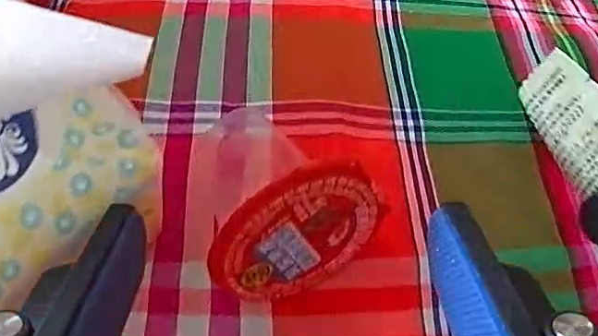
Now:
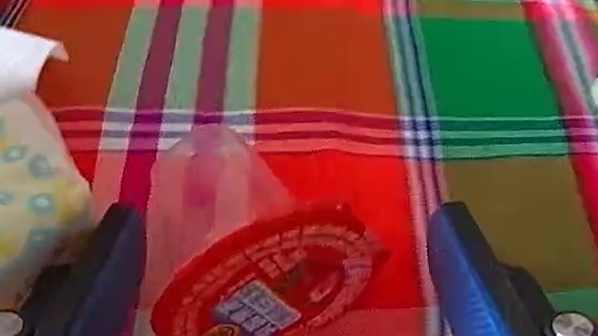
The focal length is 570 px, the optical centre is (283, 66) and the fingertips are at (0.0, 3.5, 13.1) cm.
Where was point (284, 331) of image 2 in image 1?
[306, 273]
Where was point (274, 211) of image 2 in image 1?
[305, 165]
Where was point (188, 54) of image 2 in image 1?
[212, 55]
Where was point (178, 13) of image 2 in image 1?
[202, 21]
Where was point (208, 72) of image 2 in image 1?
[230, 71]
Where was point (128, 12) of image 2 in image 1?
[157, 20]
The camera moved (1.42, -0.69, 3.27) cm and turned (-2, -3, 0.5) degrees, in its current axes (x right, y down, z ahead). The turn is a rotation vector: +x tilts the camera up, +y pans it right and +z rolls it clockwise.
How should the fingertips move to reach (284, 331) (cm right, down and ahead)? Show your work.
Same point in image 1: (306, 273)
Lens distortion: too large to triangulate
Depth by eye ≈ 11.2 cm
Right of the camera ≈ 0.0 cm
Down from the camera ≈ 5.7 cm
From the fingertips = (right, down, depth) − fingertips = (0.0, 5.7, 11.2) − (0.0, 3.5, 13.1) = (0.0, 2.2, -1.9) cm
Between the fingers? maybe
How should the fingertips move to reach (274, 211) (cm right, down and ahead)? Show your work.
Same point in image 1: (305, 165)
Lens distortion: small
Corrected for the turn = (305, 165) rotated by (2, 3, -0.5) degrees = (336, 145)
Shift in y = 145 − 211 = -66 px
Pixels from centre = 145 − 66 = 79 px
Depth = (focal length × move down − pixels from centre × move ahead) ÷ shift = (570 × (-0.69) − 79 × 3.27) ÷ (-66) = (-393.3 − 258.33) ÷ (-66) = -651.63 ÷ (-66) = 9.9 cm
Right of the camera = (x − centre x) × depth ÷ focal length = (274 − 283) × 9.9 ÷ 570 = -0.2 cm
Down from the camera = (y − centre y) × depth ÷ focal length = (211 − 66) × 9.9 ÷ 570 = 2.5 cm
From the fingertips = (right, down, depth) − fingertips = (-0.2, 2.5, 9.9) − (0.0, 3.5, 13.1) = (-0.2, -1.0, -3.2) cm
Between the fingers? maybe
